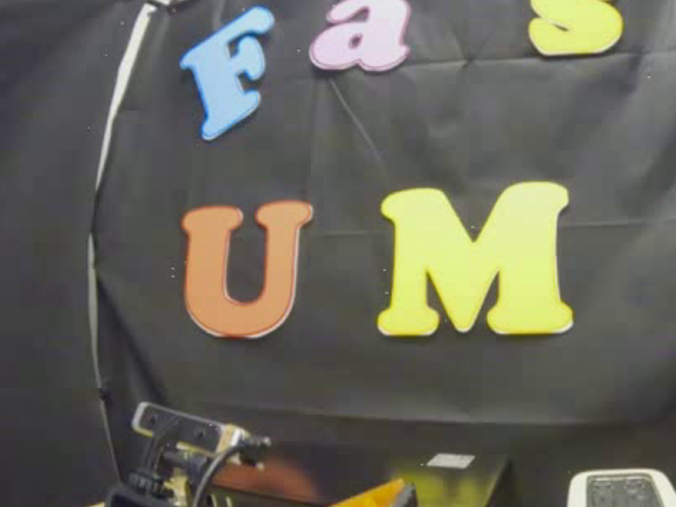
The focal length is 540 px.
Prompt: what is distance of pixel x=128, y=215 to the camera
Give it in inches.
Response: 51.7 in

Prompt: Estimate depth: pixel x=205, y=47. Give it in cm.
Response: 128.8 cm

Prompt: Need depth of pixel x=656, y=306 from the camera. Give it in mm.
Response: 773 mm

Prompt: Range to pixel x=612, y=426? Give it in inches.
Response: 30.4 in

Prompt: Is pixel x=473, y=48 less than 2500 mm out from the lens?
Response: yes

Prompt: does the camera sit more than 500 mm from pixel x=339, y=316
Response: yes

